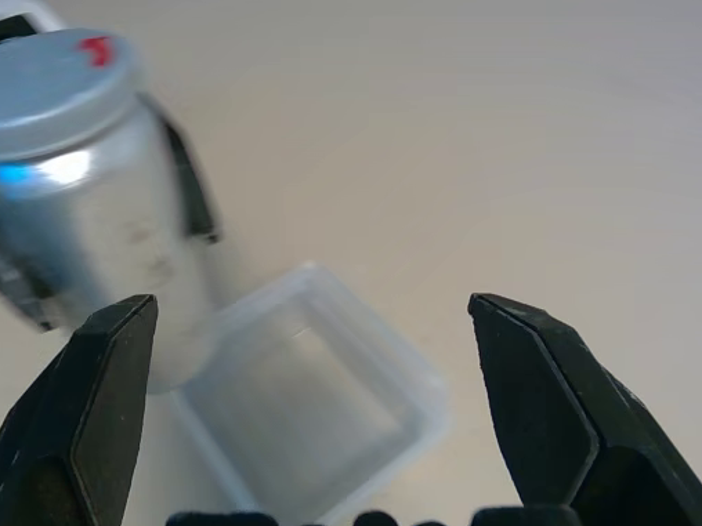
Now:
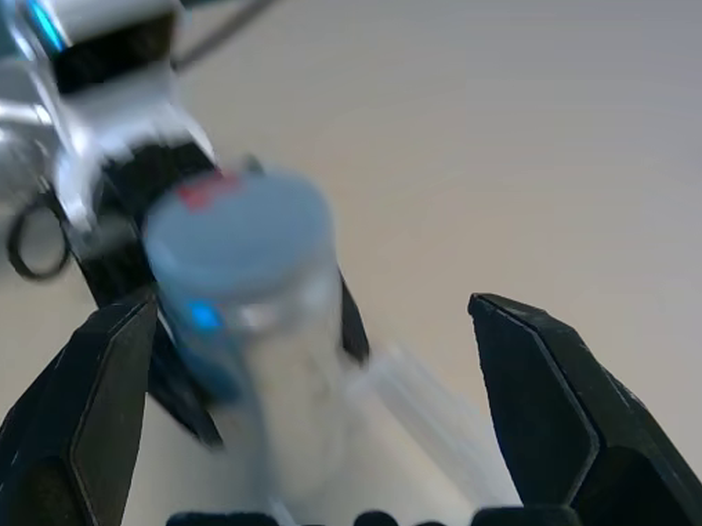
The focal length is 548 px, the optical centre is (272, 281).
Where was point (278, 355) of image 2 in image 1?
[116, 209]
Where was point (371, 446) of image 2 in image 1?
[285, 352]
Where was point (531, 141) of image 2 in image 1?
[457, 62]
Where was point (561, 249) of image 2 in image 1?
[481, 160]
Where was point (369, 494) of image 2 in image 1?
[282, 396]
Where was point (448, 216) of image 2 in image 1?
[372, 136]
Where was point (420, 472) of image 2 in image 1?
[333, 372]
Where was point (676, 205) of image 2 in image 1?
[595, 113]
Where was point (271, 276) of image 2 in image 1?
[85, 113]
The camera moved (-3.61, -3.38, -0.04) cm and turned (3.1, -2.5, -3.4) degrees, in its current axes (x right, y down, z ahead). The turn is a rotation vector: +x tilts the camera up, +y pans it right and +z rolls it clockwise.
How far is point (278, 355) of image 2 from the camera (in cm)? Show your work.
Match in image 1: (116, 209)
Lens distortion: small
Corrected for the turn = (116, 209) rotated by (-3.1, 2.5, 3.4) degrees = (146, 231)
Parallax in x = 146 − 278 = -132 px
Pixels from centre = 146 − 272 = -126 px
Depth = (focal length × move right − pixels from centre × move ahead) / parallax = (548 × (-3.61) − (-126) × (-0.04)) / (-132) = (-1978.28 − 5.04) / (-132) = -1983.32 / (-132) = 15.0 cm
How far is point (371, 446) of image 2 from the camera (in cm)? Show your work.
Match in image 1: (285, 352)
Lens distortion: small
Corrected for the turn = (285, 352) rotated by (-3.1, 2.5, 3.4) degrees = (304, 384)
Parallax in x = 304 − 371 = -67 px
Pixels from centre = 304 − 272 = 32 px
Depth = (focal length × move right − pixels from centre × move ahead) / parallax = (548 × (-3.61) − 32 × (-0.04)) / (-67) = (-1978.28 − (-1.28)) / (-67) = -1977 / (-67) = 29.5 cm
